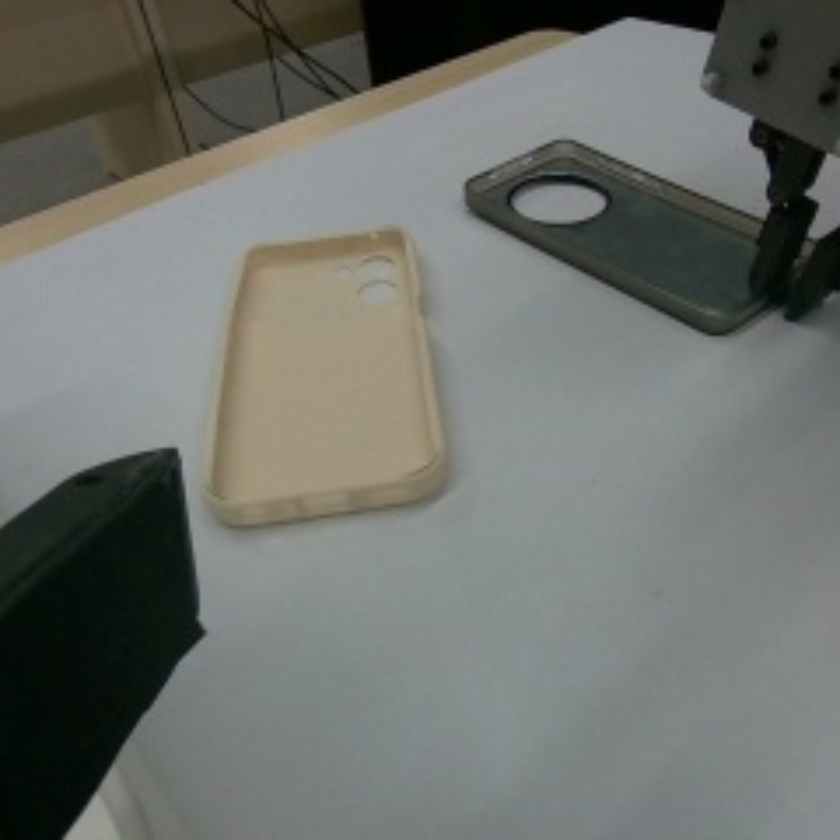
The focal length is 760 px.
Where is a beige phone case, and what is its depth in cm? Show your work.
Position in the image: (327, 446)
Endpoints: (219, 391), (427, 361)
Span in the image = √((427 − 219)² + (391 − 361)²) = 210 px
Real span ≈ 8.1 cm
Distance = focal length × real span / span in the image = 760 × 8.1 / 210 = 29.3 cm
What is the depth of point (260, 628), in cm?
21.8
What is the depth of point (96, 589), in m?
0.072
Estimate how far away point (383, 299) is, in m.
0.340
